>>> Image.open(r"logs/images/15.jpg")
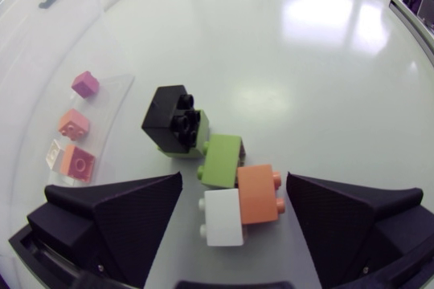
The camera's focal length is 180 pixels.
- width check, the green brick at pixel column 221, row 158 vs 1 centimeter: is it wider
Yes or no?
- Yes.
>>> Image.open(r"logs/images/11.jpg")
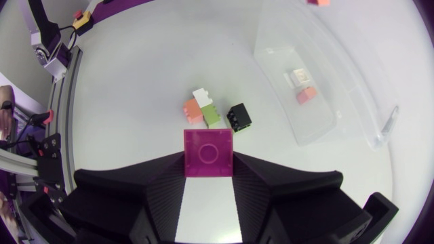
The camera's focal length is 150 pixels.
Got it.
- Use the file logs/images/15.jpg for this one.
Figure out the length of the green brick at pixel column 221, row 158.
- 3.1 centimeters.
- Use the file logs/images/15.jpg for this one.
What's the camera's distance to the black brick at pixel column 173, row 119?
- 9.4 centimeters.
